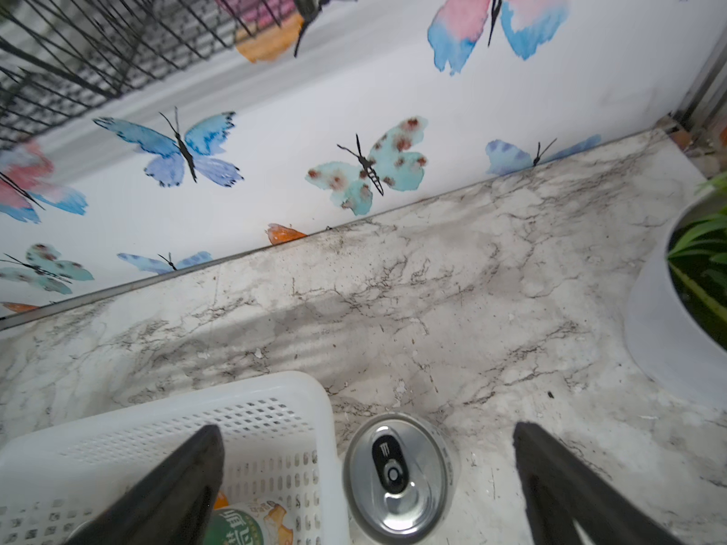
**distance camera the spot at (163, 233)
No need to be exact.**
I'd estimate 43 centimeters.

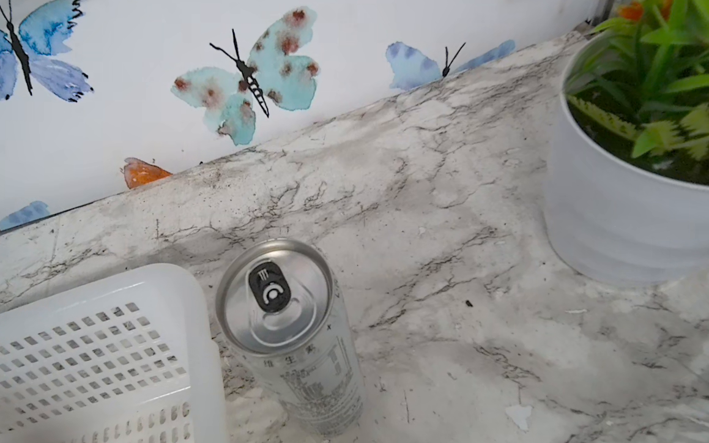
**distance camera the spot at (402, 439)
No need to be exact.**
I'd estimate 27 centimeters.

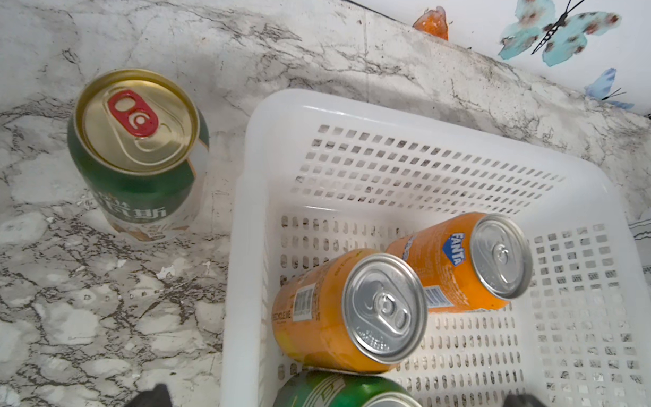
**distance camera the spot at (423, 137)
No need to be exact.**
I'd estimate 27 centimeters.

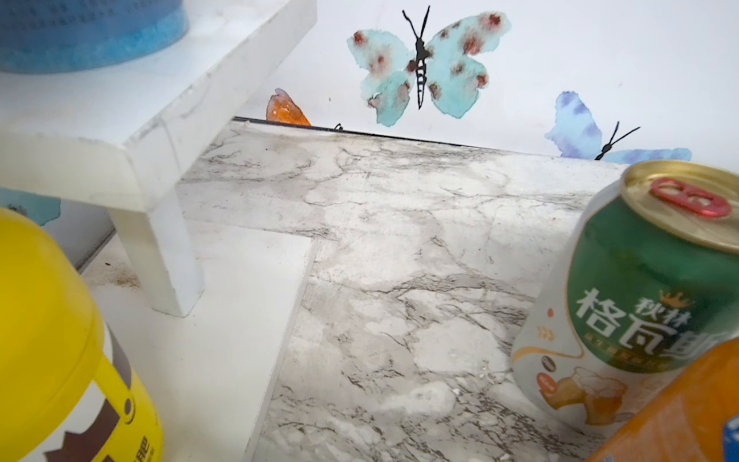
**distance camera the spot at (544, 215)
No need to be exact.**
I'd estimate 35 centimeters.

